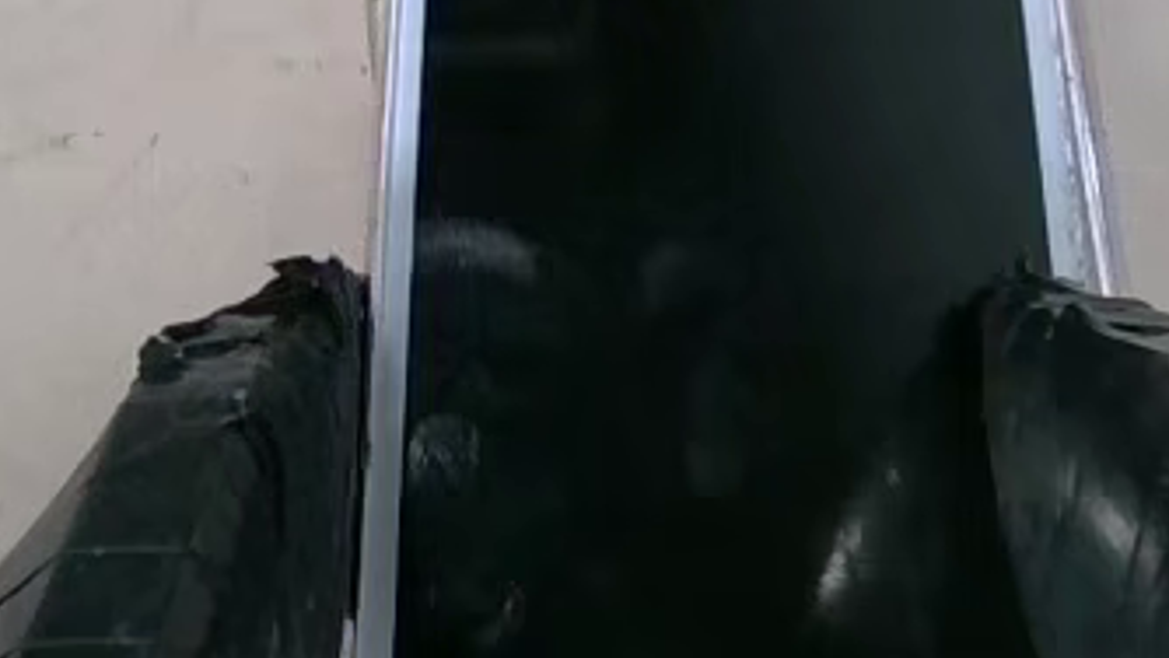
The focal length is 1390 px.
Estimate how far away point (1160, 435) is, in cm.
7.4
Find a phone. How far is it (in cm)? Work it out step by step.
Location: (673, 313)
Edges: (383, 225), (1100, 225)
Size in pixels = 1100 - 383 = 717 px
Real size ≈ 5.8 cm
Distance = focal length * real size / size in pixels = 1390 * 5.8 / 717 = 11.2 cm
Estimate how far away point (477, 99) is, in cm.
11.0
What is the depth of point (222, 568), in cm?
6.6
